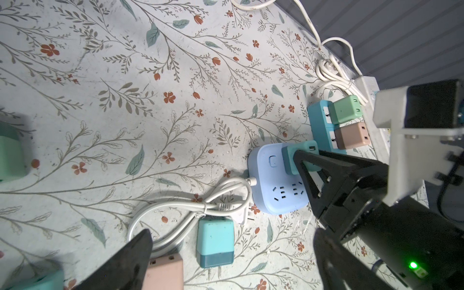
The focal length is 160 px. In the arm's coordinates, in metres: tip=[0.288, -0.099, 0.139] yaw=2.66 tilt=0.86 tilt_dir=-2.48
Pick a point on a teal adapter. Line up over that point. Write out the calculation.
Teal adapter: pixel (215, 240)
Spot straight below the gripper: (186, 217)
Gap right in the picture ~ 0.031 m
Gap up in the picture ~ -0.022 m
Picture right, in the arm's axes = (cos(yaw), sin(yaw)) = (cos(2.66), sin(2.66)) = (-0.886, 0.463)
Picture up, in the arm's axes = (-sin(yaw), cos(yaw)) = (-0.463, -0.886)
Move = gap right * picture right + gap up * picture up = 0.031 * (-0.886, 0.463) + (-0.022) * (-0.463, -0.886) = (-0.017, 0.034) m
Goal = tip + move = (0.288, -0.099) + (-0.017, 0.034) = (0.271, -0.065) m
Distance to move = sqrt((-0.017)**2 + 0.034**2) = 0.038 m
Already lined up (within 0.02 m)? 0.038 >= 0.02, so no
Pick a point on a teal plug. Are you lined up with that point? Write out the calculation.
Teal plug: pixel (308, 146)
Spot straight below the gripper: (186, 217)
Gap right in the picture ~ 0.143 m
Gap up in the picture ~ 0.084 m
Picture right, in the arm's axes = (cos(yaw), sin(yaw)) = (cos(2.66), sin(2.66)) = (-0.886, 0.463)
Picture up, in the arm's axes = (-sin(yaw), cos(yaw)) = (-0.463, -0.886)
Move = gap right * picture right + gap up * picture up = 0.143 * (-0.886, 0.463) + 0.084 * (-0.463, -0.886) = (-0.166, -0.008) m
Goal = tip + move = (0.288, -0.099) + (-0.166, -0.008) = (0.122, -0.107) m
Distance to move = sqrt((-0.166)**2 + (-0.008)**2) = 0.166 m
Lined up (within 0.02 m)? 0.166 >= 0.02, so no
